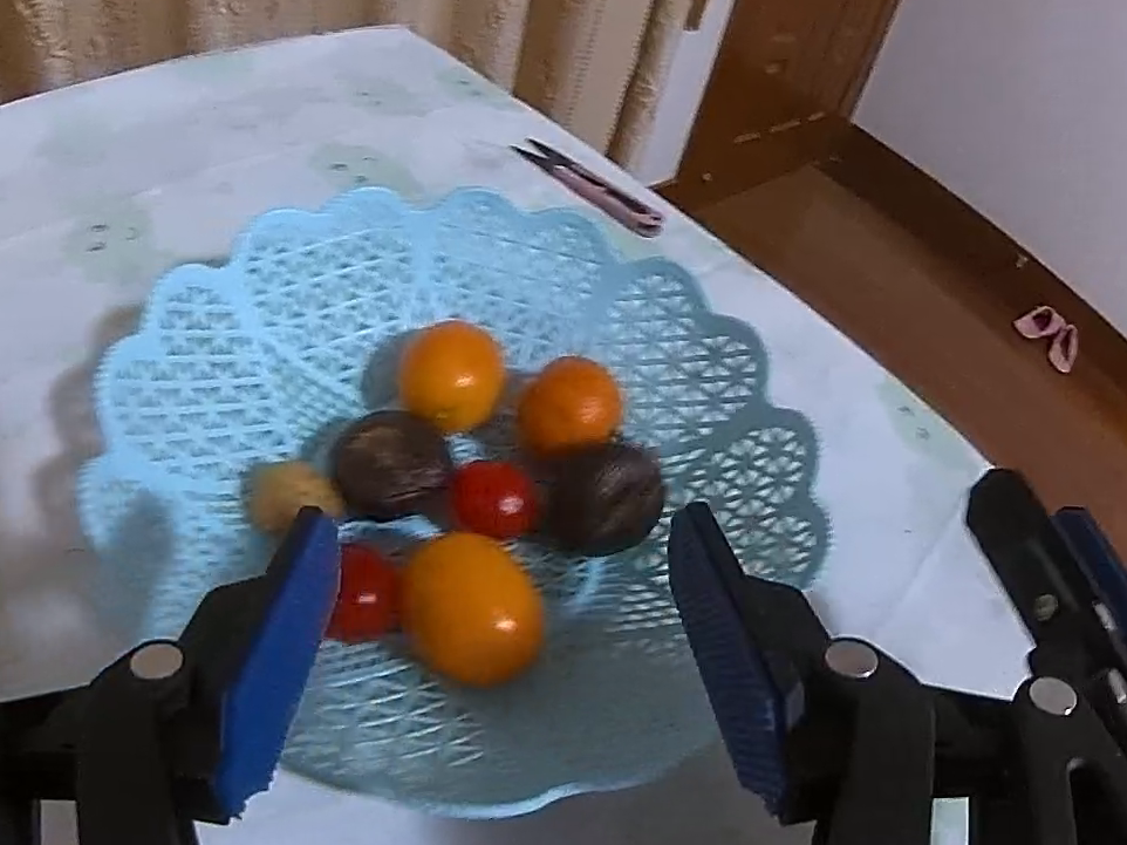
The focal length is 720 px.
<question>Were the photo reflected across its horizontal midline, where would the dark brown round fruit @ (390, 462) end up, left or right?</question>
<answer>left</answer>
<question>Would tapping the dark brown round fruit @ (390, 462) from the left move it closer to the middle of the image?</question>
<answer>yes</answer>
